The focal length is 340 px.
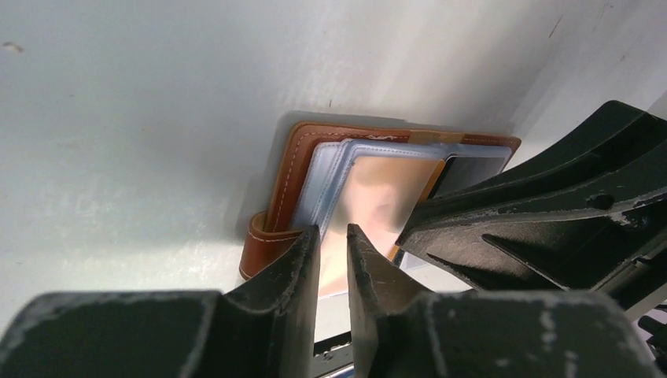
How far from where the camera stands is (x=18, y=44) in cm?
7.0

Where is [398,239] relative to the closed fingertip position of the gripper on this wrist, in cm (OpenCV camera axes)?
(3.4, 0.8, 2.4)

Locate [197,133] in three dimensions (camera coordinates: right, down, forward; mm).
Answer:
(-42, -17, 102)

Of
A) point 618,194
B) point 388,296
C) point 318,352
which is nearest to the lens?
point 388,296

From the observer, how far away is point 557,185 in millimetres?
160

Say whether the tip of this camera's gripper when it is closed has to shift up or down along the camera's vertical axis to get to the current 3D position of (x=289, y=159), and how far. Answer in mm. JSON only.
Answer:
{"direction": "up", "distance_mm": 29}

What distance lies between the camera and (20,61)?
0.235ft

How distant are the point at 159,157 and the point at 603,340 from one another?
10.6 cm

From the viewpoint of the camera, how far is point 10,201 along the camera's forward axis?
8.7 centimetres

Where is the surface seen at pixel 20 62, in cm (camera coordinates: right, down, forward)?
(-6.7, -2.7, 7.2)

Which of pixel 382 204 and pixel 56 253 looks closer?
pixel 56 253

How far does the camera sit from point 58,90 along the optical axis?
0.256ft

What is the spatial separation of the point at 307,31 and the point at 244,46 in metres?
0.02

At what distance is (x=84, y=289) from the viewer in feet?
0.38

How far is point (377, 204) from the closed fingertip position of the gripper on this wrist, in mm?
25

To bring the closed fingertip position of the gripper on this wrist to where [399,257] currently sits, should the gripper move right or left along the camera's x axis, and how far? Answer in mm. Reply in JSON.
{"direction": "right", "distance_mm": 40}

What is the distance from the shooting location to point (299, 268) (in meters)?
0.09

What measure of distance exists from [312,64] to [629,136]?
5.92 inches

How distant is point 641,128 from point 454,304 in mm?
180

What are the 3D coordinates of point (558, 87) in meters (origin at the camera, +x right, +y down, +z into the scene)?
(0.134, -0.062, 0.202)

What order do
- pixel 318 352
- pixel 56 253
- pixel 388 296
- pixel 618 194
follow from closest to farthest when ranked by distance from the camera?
pixel 388 296 → pixel 56 253 → pixel 618 194 → pixel 318 352

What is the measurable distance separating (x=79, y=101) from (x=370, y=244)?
91 mm

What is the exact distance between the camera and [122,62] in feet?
0.27

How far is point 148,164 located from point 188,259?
0.05 meters

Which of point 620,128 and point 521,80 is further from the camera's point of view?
point 521,80

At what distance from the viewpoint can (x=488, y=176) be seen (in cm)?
20.3

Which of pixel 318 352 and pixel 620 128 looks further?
pixel 318 352
